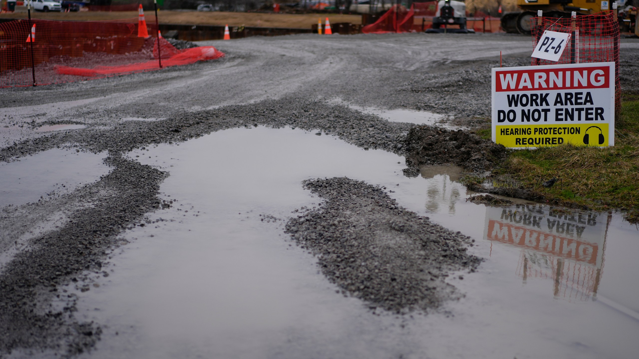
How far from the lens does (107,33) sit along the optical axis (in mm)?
18234

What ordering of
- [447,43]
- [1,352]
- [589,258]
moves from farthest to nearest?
[447,43] > [589,258] > [1,352]

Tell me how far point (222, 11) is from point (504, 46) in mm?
30824

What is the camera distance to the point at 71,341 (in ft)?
10.9

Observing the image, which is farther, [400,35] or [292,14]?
[292,14]

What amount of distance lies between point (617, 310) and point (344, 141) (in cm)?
528

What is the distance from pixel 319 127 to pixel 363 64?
7.33 meters

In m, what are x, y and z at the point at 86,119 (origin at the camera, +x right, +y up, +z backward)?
(-4.47, 1.16, -9.80)

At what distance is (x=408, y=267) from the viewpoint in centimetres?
413

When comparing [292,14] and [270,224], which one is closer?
[270,224]

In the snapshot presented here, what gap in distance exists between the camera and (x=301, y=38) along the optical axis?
23.7 metres

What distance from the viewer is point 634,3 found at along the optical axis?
2598cm

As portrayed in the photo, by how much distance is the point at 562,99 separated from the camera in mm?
7305

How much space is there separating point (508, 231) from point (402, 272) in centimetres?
160

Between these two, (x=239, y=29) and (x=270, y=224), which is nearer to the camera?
(x=270, y=224)

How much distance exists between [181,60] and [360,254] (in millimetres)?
14442

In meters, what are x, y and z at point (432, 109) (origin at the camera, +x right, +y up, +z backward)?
(2.33, 1.45, -10.53)

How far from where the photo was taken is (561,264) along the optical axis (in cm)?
438

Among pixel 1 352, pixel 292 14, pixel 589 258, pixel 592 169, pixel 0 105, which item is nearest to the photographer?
pixel 1 352

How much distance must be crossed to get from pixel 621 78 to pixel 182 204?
11.7 metres

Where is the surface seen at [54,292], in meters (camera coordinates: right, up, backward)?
(-2.00, -0.86, -3.85)

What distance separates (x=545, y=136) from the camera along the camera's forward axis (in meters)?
7.43

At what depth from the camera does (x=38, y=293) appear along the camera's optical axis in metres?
3.84
